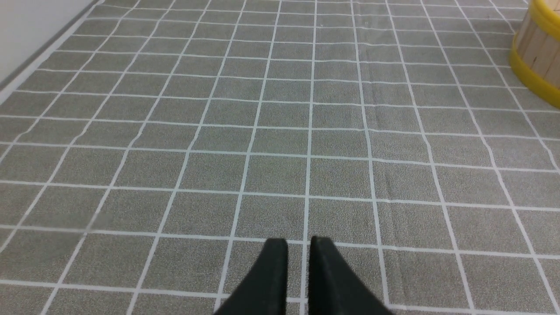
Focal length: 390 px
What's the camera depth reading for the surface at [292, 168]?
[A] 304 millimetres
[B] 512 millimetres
A

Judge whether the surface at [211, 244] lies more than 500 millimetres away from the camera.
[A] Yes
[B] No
B

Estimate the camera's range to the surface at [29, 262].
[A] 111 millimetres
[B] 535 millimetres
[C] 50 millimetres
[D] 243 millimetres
D

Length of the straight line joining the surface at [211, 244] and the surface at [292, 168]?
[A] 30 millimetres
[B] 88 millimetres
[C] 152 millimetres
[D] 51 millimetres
B

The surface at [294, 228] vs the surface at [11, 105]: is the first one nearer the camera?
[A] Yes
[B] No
A

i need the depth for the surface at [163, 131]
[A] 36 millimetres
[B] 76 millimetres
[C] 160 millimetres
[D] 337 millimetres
D

